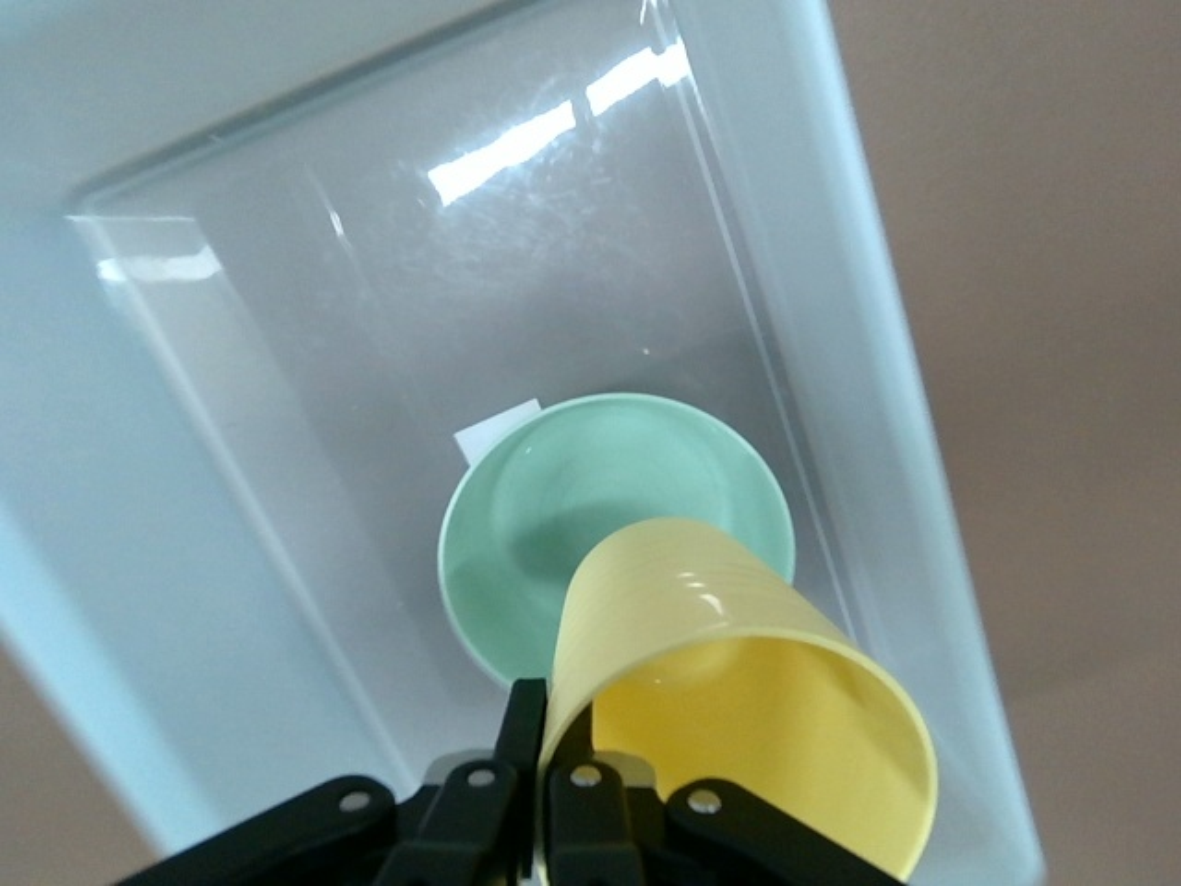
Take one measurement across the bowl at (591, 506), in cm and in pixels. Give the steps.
Real size ~ 13.0 cm
Edges: (439, 584), (761, 457)
Size in the image = sqrt((761 - 439)**2 + (584 - 457)**2) = 346 px
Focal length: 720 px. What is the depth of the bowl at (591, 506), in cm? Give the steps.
Distance from the camera = focal length * real size / size in the image = 720 * 13.0 / 346 = 27.1 cm
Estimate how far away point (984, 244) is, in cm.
26.1
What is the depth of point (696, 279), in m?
0.26
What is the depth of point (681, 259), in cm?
25.9
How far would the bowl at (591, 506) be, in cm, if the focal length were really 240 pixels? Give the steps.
Distance from the camera = focal length * real size / size in the image = 240 * 13.0 / 346 = 9.0 cm
